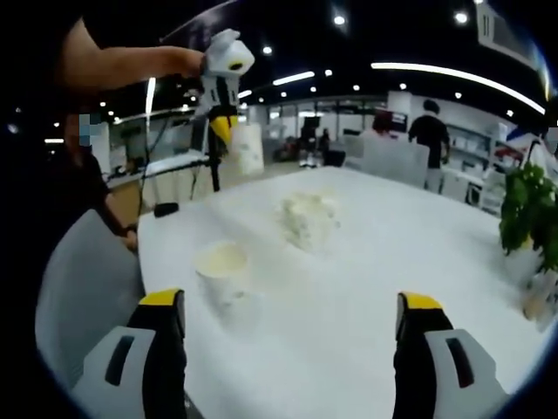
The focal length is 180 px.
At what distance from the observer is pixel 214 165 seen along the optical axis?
0.816m

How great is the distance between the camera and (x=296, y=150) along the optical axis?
223.10 inches

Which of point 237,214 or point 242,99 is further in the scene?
point 242,99

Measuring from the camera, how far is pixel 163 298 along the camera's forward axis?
75 millimetres

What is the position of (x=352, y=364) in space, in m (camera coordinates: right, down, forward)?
(0.078, 0.183, 0.155)

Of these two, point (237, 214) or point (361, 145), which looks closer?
point (237, 214)

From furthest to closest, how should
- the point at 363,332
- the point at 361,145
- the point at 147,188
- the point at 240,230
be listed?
the point at 361,145, the point at 147,188, the point at 240,230, the point at 363,332

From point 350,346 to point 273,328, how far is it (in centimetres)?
10.6

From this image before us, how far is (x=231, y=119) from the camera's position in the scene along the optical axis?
284 mm

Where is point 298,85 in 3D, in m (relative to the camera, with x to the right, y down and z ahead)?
(0.341, -3.949, 4.820)

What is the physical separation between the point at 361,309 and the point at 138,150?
6518 mm

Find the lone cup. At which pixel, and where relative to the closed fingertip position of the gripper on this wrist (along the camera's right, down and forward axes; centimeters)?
(223, 264), offset (-9.2, 1.0, 8.9)

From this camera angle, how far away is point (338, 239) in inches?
16.40

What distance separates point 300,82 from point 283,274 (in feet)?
20.120

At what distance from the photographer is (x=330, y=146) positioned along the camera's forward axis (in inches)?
184.90

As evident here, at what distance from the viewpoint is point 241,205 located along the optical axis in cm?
60.5

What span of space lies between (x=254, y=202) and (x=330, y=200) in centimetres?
29.9

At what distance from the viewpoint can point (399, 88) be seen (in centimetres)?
345.9
